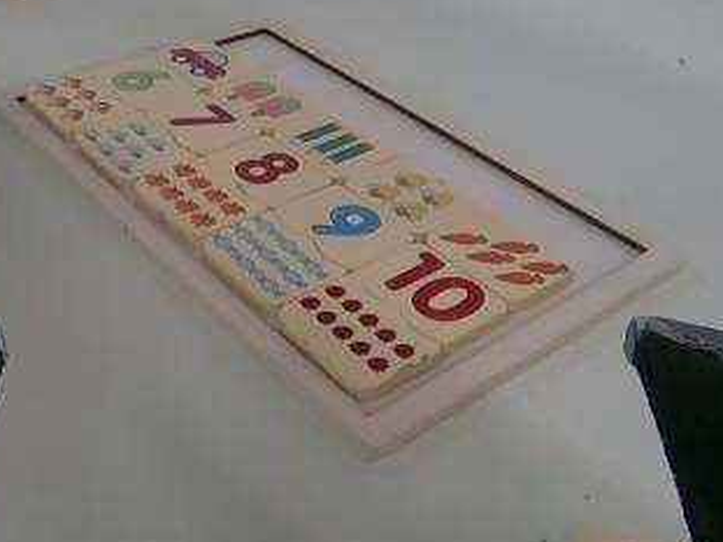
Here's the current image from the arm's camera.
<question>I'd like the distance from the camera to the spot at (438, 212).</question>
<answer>30.3 centimeters</answer>
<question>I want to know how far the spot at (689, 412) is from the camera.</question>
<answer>9.7 centimeters</answer>
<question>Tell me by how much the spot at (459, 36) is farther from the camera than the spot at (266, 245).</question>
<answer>15.0 centimeters</answer>
